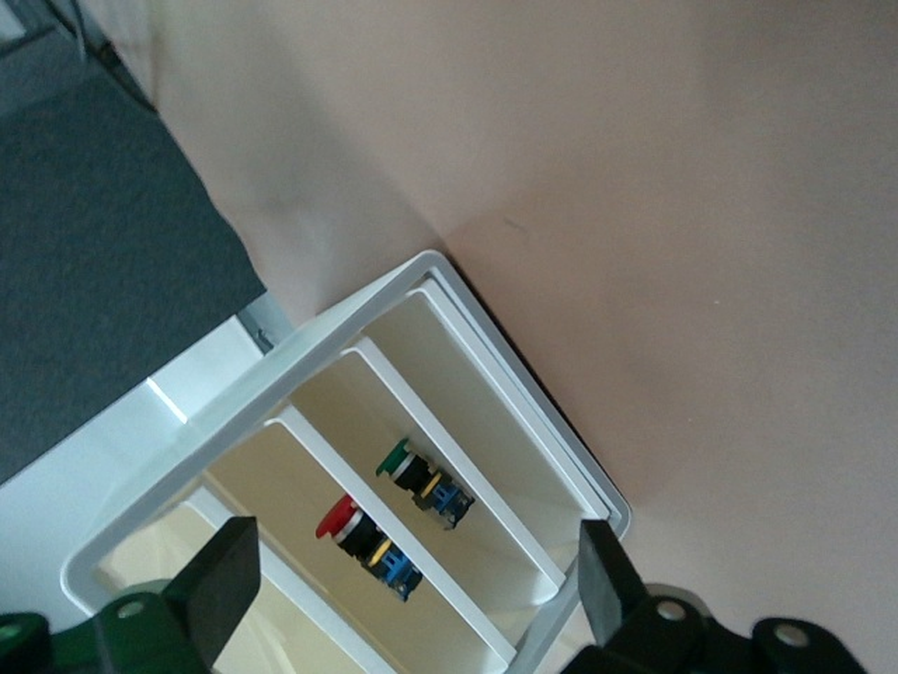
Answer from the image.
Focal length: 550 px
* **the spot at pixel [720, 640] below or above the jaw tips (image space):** below
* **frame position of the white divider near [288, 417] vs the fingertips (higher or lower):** higher
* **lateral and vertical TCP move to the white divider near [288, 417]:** 90mm left / 3mm up
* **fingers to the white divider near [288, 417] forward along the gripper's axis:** 165mm
